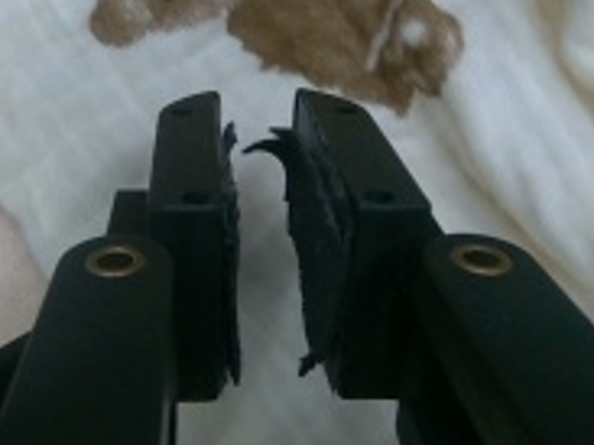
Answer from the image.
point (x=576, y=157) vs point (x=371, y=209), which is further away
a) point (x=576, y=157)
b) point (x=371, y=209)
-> a) point (x=576, y=157)
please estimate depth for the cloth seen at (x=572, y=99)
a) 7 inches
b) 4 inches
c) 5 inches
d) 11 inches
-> c) 5 inches
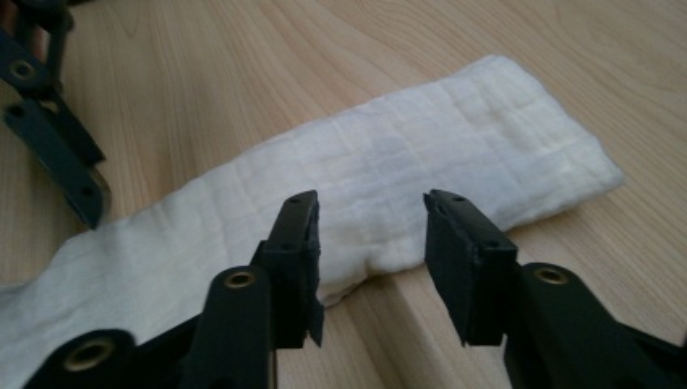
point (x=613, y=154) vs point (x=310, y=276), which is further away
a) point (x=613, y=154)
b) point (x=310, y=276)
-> a) point (x=613, y=154)
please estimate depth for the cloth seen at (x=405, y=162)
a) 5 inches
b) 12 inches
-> a) 5 inches
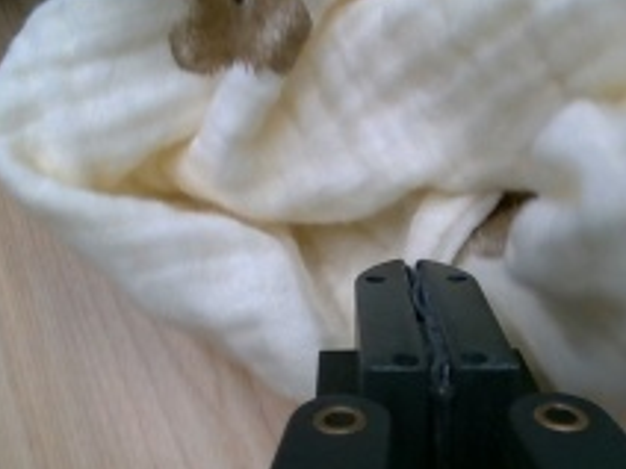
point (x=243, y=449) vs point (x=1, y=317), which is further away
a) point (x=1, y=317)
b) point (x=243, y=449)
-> a) point (x=1, y=317)
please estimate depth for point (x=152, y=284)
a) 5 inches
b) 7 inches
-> a) 5 inches
